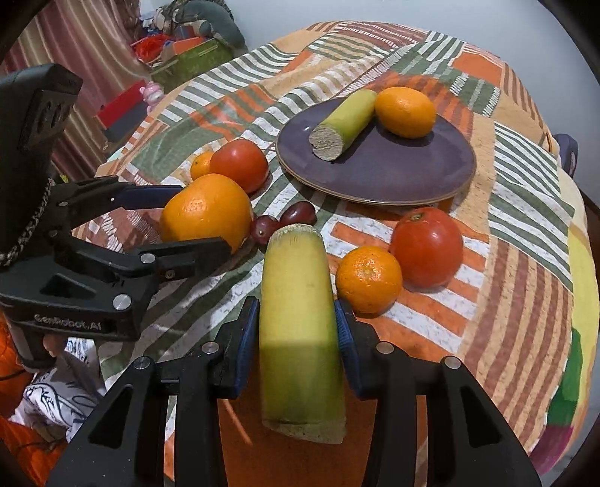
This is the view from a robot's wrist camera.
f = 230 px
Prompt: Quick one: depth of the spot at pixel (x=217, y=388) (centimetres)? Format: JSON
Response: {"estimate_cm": 6.3}

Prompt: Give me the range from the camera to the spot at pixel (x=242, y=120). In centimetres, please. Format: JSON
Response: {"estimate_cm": 27.9}

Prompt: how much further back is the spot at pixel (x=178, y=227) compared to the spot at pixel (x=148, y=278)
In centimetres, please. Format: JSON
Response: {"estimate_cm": 4.7}

